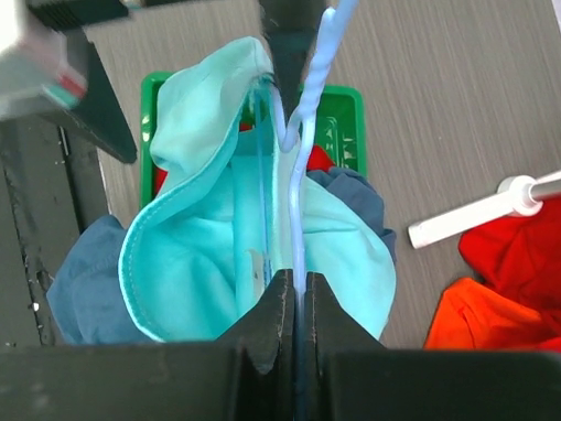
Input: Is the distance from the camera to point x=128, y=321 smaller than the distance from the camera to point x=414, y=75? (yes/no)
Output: yes
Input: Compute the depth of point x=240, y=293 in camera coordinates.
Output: roughly 26.5 cm
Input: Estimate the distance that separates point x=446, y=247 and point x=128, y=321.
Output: roughly 40.8 cm
